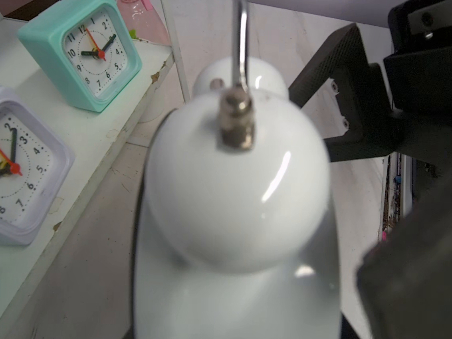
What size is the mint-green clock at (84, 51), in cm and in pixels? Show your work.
Actual size ≈ 6.5 cm
Endpoints: (50, 78), (123, 21)
Apparent size = √((123 - 50)² + (78 - 21)²) = 93 px
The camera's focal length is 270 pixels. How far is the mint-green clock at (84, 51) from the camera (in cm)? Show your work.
Depth = focal length · actual size / apparent size = 270 · 6.5 / 93 = 18.9 cm
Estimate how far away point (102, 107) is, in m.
0.207
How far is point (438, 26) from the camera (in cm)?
11.2
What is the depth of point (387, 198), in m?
0.355
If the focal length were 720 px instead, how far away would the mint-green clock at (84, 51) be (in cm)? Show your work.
Depth = focal length · actual size / apparent size = 720 · 6.5 / 93 = 50.3 cm
